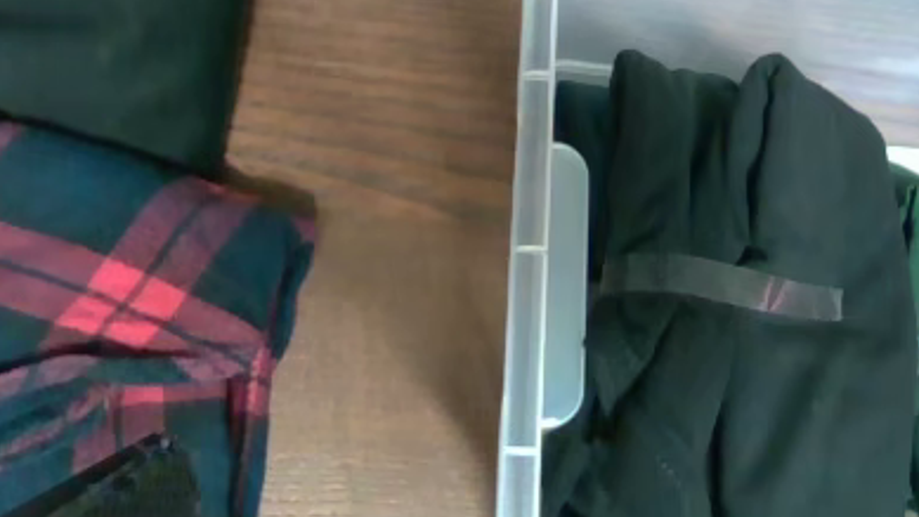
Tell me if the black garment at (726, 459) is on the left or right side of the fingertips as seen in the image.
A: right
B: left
A
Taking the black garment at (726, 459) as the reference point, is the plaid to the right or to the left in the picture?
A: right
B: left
B
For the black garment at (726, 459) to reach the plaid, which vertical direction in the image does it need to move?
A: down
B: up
B
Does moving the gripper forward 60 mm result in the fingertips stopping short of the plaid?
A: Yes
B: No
A
